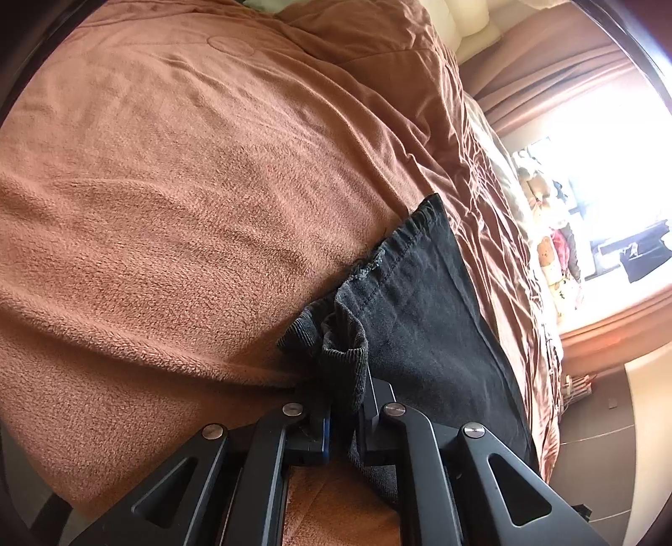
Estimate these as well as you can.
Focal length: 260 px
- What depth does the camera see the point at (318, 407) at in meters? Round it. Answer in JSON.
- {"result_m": 0.08}
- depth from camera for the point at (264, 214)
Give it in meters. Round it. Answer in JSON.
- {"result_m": 0.12}
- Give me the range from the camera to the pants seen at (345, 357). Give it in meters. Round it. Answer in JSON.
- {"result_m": 0.09}
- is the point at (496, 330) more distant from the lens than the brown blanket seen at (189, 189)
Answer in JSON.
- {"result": true}
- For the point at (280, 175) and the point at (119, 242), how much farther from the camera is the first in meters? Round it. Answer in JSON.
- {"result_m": 0.07}
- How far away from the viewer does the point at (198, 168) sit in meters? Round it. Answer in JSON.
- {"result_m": 0.10}
